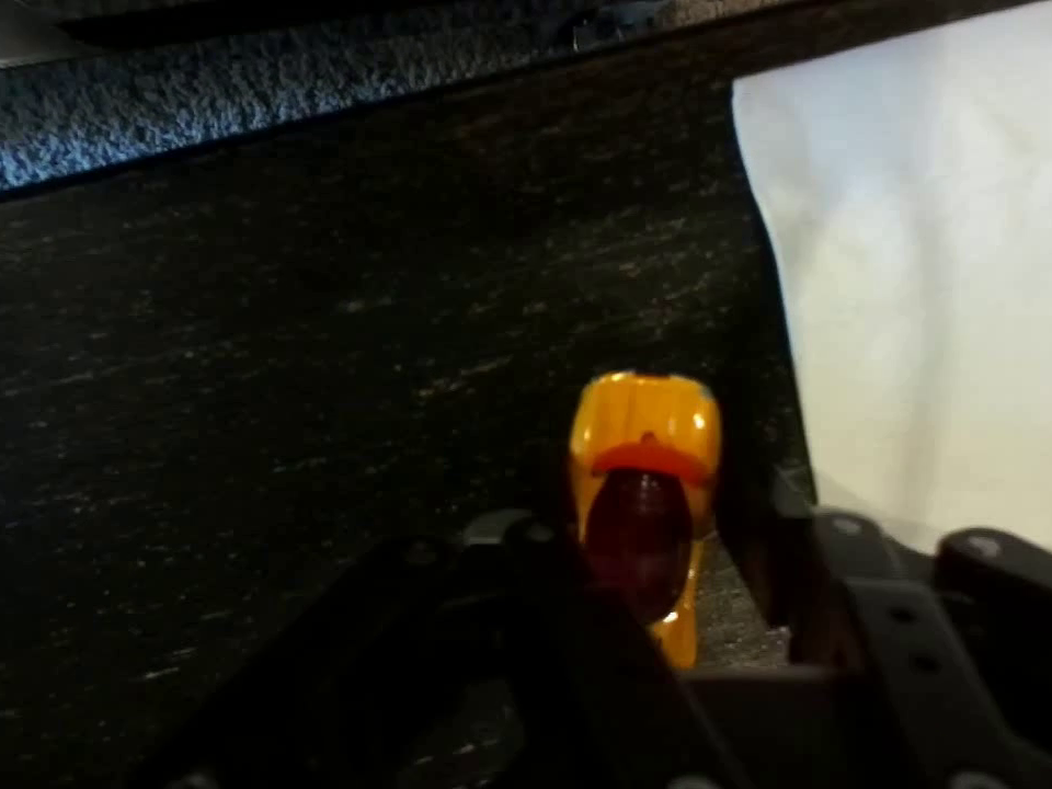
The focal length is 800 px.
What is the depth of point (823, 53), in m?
0.169
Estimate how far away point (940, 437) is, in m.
0.177
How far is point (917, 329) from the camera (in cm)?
17.4
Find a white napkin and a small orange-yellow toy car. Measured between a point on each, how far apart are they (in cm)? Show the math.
White napkin: at (971, 151), depth: about 17.1 cm
Small orange-yellow toy car: at (644, 436), depth: about 14.8 cm
Gap in the image plane: about 9.4 cm
Depth gap = 17.1 - 14.8 = 2.3 cm
Straight-line distance = sqrt(gap in the image plane^2 + depth gap^2) = sqrt(9.4^2 + 2.3^2) = 9.7 cm
